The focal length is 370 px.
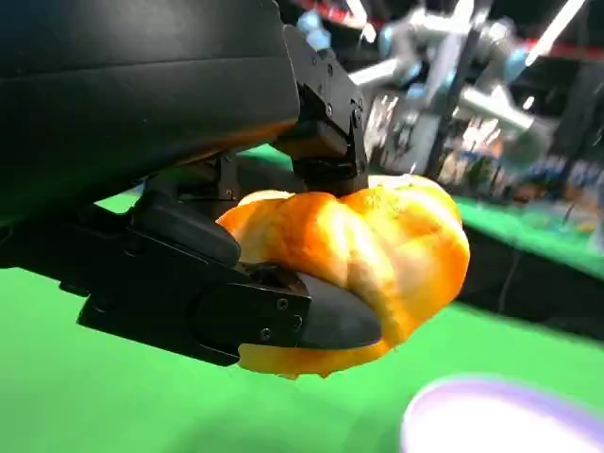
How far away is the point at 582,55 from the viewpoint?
2.101m

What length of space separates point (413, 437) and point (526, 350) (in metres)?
0.260

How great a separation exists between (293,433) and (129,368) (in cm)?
11.4

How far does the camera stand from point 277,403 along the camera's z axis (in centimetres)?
24.1

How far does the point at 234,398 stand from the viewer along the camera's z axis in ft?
0.775

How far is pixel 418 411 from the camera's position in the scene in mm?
243

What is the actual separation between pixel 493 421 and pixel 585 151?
210.1cm

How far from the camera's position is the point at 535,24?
222.3 cm

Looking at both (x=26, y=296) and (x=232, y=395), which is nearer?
(x=232, y=395)

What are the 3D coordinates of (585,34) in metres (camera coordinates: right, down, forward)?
(1.585, -1.107, 2.093)

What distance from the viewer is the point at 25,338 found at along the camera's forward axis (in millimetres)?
245

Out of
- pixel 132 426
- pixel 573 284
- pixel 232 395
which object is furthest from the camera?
pixel 573 284

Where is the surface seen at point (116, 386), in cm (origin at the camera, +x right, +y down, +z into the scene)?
(-11.5, 9.6, 22.3)

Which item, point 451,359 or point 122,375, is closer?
point 122,375

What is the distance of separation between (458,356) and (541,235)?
0.669m

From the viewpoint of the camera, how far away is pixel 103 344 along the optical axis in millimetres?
257

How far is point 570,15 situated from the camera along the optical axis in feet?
6.880

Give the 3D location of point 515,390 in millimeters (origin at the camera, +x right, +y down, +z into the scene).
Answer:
(162, 127, 286)

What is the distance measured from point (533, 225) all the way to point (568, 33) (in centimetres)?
187.9

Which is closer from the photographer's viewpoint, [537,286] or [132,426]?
[132,426]

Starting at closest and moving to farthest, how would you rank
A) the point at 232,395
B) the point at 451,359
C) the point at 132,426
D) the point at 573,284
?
the point at 132,426
the point at 232,395
the point at 451,359
the point at 573,284

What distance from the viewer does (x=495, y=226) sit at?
0.884 metres

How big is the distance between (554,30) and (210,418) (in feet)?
9.047
